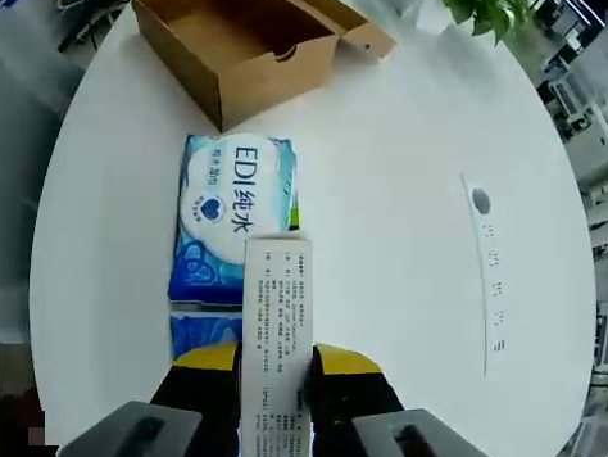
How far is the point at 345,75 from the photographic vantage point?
0.35 meters

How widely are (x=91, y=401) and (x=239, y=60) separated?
452mm

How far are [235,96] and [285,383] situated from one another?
0.24 meters

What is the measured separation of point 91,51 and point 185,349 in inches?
82.47

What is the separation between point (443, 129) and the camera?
1.183 feet

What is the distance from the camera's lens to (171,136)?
26.5 centimetres

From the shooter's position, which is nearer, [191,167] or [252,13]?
[191,167]

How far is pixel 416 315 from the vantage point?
0.27m

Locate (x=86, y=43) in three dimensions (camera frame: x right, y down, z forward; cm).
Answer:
(-154.2, -135.9, 113.2)

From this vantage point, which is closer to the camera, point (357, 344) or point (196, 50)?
point (357, 344)

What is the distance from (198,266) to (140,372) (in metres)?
0.14

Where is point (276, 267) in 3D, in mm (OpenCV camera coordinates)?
(-10, 15, 102)

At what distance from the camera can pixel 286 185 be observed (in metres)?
0.23

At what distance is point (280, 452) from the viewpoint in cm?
7.7

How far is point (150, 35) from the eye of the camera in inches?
10.58

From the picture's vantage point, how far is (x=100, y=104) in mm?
256

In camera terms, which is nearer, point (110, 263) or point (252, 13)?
point (110, 263)
